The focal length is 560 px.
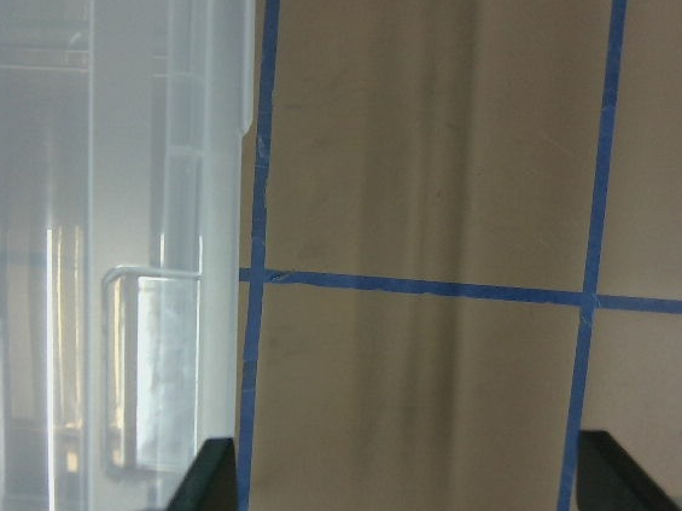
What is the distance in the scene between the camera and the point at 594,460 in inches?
5.25

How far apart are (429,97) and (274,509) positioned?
0.318 metres

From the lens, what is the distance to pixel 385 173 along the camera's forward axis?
39.1 centimetres

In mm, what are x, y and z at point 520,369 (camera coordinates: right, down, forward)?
(130, 82, 403)

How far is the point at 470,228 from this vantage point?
1.292ft

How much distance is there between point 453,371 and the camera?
40.5 centimetres

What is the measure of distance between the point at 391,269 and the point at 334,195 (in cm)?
6.6

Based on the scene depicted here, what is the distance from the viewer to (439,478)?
1.358 ft

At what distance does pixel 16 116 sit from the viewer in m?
0.387

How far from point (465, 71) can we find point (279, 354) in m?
0.238

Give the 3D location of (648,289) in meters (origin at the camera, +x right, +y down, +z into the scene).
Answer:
(0.220, 0.024, 0.395)

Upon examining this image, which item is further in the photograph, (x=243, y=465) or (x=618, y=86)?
(x=243, y=465)

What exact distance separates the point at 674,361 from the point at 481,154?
207 millimetres

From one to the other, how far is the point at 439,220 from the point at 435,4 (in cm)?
14.8

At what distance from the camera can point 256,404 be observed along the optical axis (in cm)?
41.2

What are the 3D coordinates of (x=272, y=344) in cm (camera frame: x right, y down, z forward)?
(-4.9, 6.4, 40.7)

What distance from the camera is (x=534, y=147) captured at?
387mm

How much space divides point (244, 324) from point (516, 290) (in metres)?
0.196

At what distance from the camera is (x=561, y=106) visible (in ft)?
1.256

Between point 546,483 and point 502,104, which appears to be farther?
point 546,483

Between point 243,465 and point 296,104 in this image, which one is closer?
point 296,104
